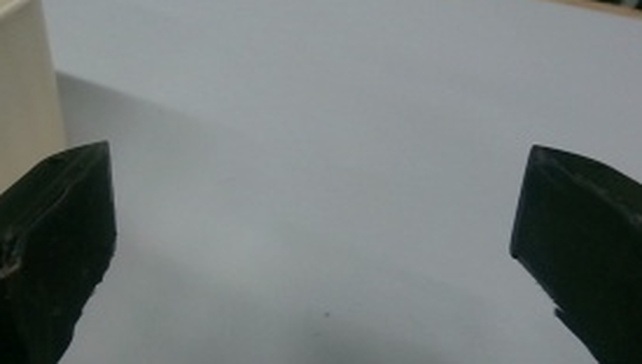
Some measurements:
1. Based on this photo, what's the distance between the surface at (253, 50) and the surface at (358, 236)?
141 millimetres.
2. Based on this photo, what's the distance between the surface at (295, 159) and the surface at (570, 92)?
176 millimetres.
3. Based on this photo, what's the distance between the surface at (54, 85) and the surface at (573, 304)?
185 millimetres.
4. Who's farther from the camera here, the surface at (573, 304) or the surface at (358, 236)?
The surface at (358, 236).
5. Between the surface at (54, 85) and the surface at (253, 50), which is at greater depth?
The surface at (253, 50).
6. In this picture, how far from the camera is the surface at (393, 220)?
230 millimetres.
7. Give the depth of the surface at (295, 159) relative to the camera.
246 millimetres.
